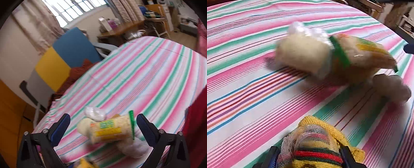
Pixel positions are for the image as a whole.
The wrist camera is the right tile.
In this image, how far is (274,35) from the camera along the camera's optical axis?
265 mm

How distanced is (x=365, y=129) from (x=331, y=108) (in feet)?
0.155

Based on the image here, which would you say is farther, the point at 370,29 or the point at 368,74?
the point at 370,29

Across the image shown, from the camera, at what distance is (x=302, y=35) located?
0.667ft

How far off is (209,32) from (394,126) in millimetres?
340

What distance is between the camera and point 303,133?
10.5 cm

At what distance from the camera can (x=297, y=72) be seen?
206 millimetres

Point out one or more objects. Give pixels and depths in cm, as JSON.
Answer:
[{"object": "cream-white roll", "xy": [302, 53], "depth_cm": 18.7}, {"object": "white wad", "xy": [392, 89], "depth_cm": 20.2}, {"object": "yellow-green snack packet", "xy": [363, 53], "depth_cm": 18.5}]

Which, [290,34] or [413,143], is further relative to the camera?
[290,34]

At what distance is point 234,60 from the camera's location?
0.634ft

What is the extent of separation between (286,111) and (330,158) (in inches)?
3.21

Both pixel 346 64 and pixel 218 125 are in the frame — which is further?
pixel 346 64

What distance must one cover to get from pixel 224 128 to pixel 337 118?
0.389 ft

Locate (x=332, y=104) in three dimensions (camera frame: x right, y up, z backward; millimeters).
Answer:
(26, -25, -180)

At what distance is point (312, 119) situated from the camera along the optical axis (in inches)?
5.02

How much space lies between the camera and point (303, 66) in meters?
0.192

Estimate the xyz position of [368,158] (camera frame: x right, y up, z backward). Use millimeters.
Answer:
(61, -75, -140)

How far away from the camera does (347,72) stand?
0.198 metres
